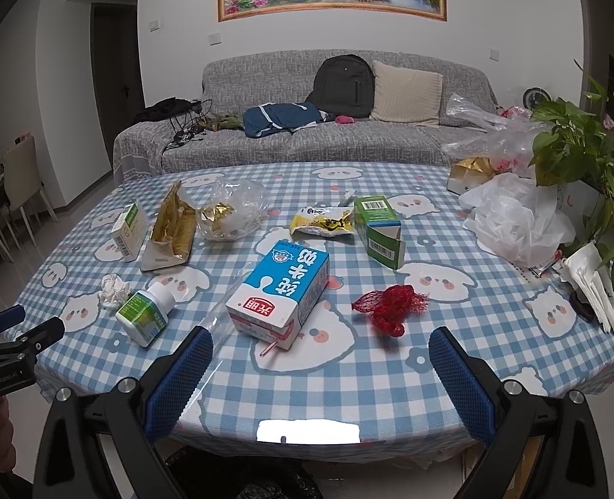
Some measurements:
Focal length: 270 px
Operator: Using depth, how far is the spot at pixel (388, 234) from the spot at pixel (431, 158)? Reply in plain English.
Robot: The real-world distance between the spot at pixel (388, 234) and the spot at pixel (431, 158) is approximately 86.4 cm.
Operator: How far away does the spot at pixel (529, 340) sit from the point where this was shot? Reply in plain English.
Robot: Looking through the camera, the spot at pixel (529, 340) is about 21.5 cm away.
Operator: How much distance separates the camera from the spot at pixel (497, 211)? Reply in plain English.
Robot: In this image, the depth of the spot at pixel (497, 211) is roughly 36.4 cm.
